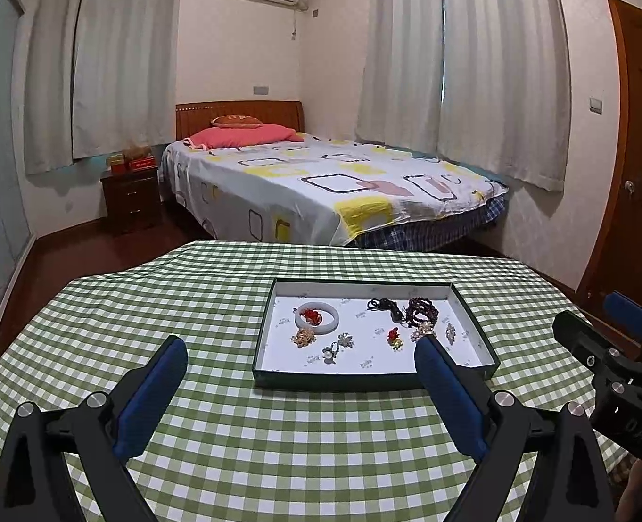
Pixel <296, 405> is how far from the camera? The distance from the camera to pixel <296, 405> is 12.5 inches.
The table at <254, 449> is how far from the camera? The distance from the camera to the table at <254, 449> is 10.2 inches.
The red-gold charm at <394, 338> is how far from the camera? The distance from the camera to the red-gold charm at <394, 338> is 16.6 inches.
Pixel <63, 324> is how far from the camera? The distance from the camera to pixel <63, 324> is 14.4 inches.
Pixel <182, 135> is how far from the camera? The distance from the camera to pixel <182, 135> is 85.0 inches.
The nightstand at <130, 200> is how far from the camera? The distance from the camera to the nightstand at <130, 200> is 72.4 inches.
